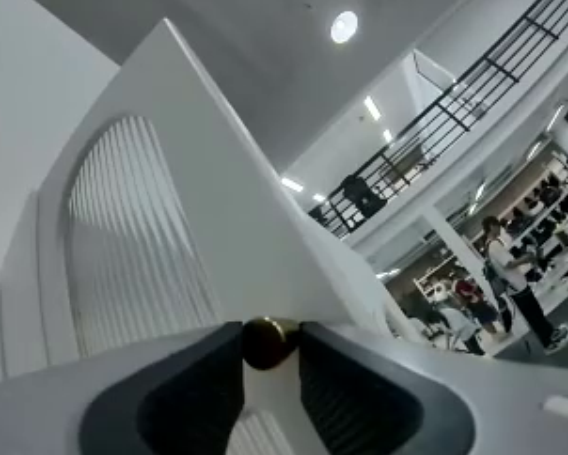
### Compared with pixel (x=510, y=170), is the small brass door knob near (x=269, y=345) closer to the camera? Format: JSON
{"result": true}

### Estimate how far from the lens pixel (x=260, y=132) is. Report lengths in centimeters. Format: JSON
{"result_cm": 585.5}

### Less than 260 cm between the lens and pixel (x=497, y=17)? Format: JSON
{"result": false}

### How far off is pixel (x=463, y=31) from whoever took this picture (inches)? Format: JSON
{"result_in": 169.3}

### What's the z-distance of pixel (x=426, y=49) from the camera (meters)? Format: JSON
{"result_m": 4.766}

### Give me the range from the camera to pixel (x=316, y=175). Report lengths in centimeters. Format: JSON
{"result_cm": 626.8}

